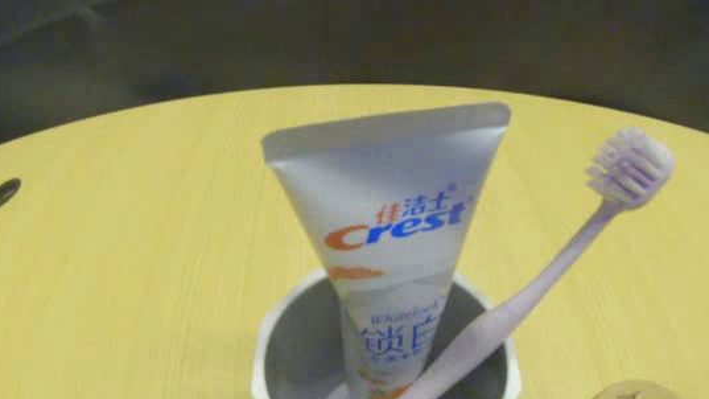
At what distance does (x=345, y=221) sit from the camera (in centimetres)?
8.4

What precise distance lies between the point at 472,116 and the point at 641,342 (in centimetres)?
27.1

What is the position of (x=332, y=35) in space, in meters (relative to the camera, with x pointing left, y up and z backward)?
(0.031, 0.238, -0.495)

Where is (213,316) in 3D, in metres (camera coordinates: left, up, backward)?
(0.093, -0.080, -0.253)

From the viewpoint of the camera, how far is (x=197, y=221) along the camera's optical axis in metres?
0.33

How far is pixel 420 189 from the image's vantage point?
8.1 centimetres

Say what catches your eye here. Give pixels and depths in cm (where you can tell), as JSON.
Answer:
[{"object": "pale pink toothbrush", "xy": [531, 287]}, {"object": "grey toothpaste tube", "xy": [392, 214], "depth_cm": 8.3}, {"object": "wooden desktop", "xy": [75, 360], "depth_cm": 22.5}]

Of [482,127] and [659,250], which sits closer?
[482,127]

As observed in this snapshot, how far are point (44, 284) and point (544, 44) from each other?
0.61 meters

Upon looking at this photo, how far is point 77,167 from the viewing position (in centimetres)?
41.2

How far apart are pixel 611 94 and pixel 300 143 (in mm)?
604

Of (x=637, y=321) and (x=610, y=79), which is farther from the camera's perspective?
(x=610, y=79)

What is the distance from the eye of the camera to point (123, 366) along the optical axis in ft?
0.73

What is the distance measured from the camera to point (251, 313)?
0.837ft

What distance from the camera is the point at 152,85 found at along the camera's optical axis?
527 millimetres

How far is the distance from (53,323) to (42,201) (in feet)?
0.63

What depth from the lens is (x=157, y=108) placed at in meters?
0.50

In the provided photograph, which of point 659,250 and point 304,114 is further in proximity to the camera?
point 304,114
